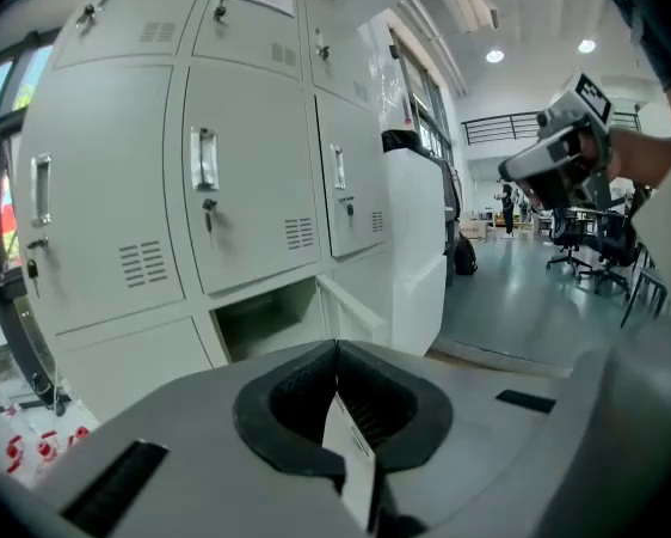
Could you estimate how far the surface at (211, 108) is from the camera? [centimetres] 21.1 centimetres, roughly.
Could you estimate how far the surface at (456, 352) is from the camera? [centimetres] 94.5 centimetres, roughly.
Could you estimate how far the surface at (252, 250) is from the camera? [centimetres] 32.3 centimetres, roughly.
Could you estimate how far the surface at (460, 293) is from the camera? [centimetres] 150.8 centimetres, roughly.
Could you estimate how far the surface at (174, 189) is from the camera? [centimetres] 21.4 centimetres, roughly.
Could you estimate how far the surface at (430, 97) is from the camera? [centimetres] 293.2 centimetres, roughly.
